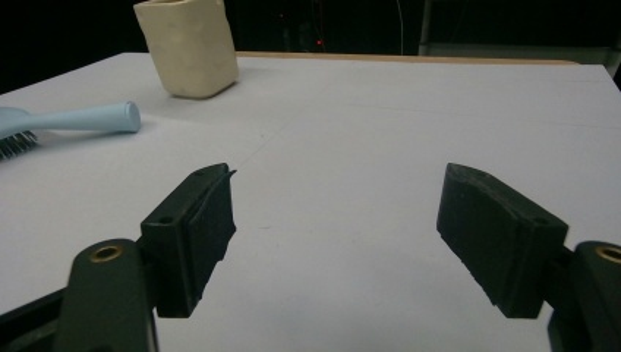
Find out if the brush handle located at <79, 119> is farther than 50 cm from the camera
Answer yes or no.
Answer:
No
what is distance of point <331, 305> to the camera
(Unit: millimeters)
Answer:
150
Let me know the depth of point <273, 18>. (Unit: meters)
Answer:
1.770
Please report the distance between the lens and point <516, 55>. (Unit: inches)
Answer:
57.5
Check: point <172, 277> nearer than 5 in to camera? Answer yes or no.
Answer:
Yes
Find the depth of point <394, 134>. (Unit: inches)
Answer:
10.8
